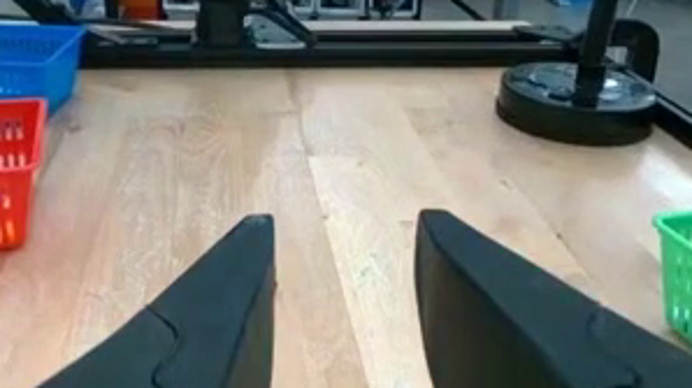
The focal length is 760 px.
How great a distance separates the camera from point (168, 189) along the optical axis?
1.657 ft

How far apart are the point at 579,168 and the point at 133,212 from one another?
1.062 feet

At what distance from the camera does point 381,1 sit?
2367 mm

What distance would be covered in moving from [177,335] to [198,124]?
55.3 cm

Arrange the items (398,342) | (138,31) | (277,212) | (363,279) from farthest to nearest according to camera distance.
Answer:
(138,31) → (277,212) → (363,279) → (398,342)

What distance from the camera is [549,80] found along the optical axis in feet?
2.167

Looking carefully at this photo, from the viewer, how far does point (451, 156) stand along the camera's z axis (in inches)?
22.83

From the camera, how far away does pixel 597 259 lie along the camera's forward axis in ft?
1.515

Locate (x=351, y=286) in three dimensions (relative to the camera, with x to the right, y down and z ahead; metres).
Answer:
(0.002, 0.050, 0.419)

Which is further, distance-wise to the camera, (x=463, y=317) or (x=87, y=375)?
(x=463, y=317)

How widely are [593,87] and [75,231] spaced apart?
441 mm

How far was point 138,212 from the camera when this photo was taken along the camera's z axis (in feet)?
1.554

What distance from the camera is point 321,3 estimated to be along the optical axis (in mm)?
2363

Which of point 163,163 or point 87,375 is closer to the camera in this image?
point 87,375

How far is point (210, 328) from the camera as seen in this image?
0.070 meters

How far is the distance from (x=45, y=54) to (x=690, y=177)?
21.17 inches

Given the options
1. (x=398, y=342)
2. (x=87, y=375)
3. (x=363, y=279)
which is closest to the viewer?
(x=87, y=375)

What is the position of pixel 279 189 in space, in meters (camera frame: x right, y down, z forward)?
(-0.047, -0.004, 0.515)

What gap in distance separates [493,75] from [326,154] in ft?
0.861

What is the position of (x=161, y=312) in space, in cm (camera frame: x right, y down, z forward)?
(-1.8, 1.1, 7.3)

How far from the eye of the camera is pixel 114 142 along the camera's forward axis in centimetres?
56.5

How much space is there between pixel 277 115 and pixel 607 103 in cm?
26.8

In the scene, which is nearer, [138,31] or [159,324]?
[159,324]
